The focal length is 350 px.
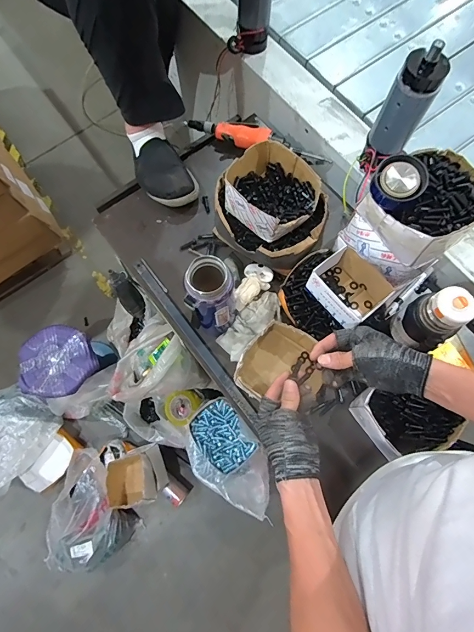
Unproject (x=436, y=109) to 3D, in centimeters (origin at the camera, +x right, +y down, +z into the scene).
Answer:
(45.1, -46.6, 78.2)

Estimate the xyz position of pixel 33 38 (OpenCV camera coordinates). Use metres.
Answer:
(-1.051, -1.430, 1.783)

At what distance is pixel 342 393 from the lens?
65.7cm

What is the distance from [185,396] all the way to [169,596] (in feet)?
2.08

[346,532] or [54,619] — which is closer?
[346,532]

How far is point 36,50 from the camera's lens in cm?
176.7

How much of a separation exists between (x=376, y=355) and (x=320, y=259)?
0.901ft

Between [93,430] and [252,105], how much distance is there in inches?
46.36

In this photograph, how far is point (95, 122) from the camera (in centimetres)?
165.5

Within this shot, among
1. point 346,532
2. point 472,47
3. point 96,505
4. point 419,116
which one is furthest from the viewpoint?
point 96,505

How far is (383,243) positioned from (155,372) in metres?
0.59

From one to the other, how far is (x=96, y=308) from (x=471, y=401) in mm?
1479

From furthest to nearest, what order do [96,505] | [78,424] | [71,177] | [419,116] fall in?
[71,177]
[78,424]
[96,505]
[419,116]

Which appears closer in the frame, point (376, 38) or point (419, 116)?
point (419, 116)

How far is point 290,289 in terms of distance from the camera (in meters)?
0.65

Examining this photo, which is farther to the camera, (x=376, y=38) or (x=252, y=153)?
(x=376, y=38)

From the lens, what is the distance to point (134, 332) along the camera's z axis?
117.4cm

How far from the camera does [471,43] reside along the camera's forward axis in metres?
0.84

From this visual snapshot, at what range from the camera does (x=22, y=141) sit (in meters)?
1.60

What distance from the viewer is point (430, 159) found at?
51.5cm

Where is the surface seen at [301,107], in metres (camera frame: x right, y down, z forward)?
(0.146, -0.472, 0.781)

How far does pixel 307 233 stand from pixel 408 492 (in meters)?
0.48

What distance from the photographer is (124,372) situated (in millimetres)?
941
